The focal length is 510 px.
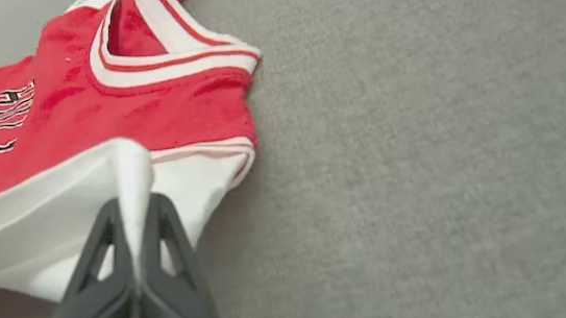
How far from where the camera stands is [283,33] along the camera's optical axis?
0.848 ft

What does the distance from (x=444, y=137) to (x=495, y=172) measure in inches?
0.78

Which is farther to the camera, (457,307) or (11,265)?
(457,307)

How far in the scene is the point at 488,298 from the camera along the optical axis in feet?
0.48

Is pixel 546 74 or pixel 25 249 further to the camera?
pixel 546 74

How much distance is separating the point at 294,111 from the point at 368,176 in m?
0.05

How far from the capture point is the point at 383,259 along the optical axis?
0.16m

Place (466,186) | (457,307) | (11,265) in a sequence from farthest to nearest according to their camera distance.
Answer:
(466,186) > (457,307) > (11,265)

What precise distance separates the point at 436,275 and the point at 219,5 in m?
0.22

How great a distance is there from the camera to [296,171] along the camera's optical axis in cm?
19.0

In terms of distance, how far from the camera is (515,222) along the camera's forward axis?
0.513ft

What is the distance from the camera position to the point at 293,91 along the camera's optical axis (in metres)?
0.22

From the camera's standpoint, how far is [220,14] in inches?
11.99

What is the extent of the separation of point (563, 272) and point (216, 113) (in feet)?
0.39

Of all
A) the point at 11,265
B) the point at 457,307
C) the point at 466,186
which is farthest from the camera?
the point at 466,186

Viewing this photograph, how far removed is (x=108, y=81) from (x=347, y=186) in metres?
0.13

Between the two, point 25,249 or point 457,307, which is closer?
point 25,249

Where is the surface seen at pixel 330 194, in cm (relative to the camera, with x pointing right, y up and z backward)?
(1.4, -1.2, -17.9)

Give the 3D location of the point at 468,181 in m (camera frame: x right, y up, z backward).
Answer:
(0.051, -0.007, -0.168)

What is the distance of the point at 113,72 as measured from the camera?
25.0cm

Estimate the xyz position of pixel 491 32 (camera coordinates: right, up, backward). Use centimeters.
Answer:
(7.0, 4.4, -20.8)

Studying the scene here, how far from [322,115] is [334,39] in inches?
1.90

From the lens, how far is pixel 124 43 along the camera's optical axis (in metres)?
0.28
